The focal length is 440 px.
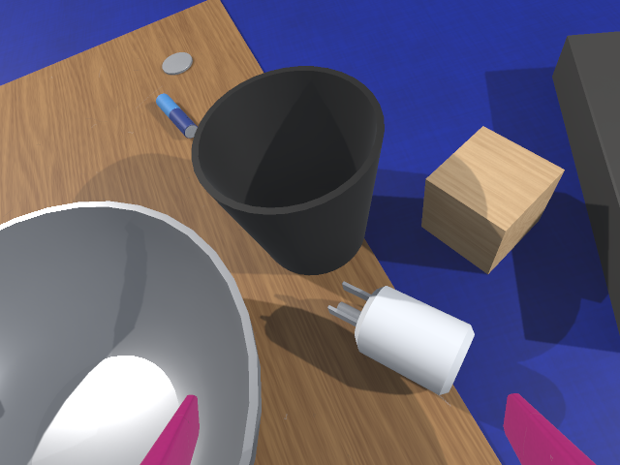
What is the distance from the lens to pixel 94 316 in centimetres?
22.5

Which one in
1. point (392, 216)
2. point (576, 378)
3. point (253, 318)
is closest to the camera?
point (576, 378)

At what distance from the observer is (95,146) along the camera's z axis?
310 mm

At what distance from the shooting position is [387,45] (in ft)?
1.041

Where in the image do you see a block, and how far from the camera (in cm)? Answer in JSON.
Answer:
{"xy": [487, 197], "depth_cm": 19.2}

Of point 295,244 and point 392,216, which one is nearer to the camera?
point 295,244

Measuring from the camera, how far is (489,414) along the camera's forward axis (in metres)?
0.186

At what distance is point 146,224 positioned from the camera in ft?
0.638

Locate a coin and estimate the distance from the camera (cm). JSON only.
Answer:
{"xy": [177, 63], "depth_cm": 34.0}

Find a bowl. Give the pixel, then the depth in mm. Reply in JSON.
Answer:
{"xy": [119, 339], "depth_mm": 223}

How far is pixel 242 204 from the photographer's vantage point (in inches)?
6.45

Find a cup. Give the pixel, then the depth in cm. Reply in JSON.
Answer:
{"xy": [294, 163], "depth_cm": 23.8}

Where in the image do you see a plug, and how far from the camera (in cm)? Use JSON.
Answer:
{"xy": [408, 336], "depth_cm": 16.9}

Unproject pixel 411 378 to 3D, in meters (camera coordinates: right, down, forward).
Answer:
(0.042, 0.060, 0.181)

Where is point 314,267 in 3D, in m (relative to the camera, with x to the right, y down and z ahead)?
(0.002, 0.018, 0.218)

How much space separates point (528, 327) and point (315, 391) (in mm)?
101

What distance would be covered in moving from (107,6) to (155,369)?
0.360 metres

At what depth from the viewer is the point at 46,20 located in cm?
41.7

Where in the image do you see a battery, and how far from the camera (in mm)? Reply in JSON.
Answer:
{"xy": [176, 115], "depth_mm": 296}

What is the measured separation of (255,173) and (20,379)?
153 millimetres

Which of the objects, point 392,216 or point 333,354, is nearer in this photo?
point 333,354

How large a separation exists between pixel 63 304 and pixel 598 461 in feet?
0.813

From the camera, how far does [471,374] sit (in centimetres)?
19.5
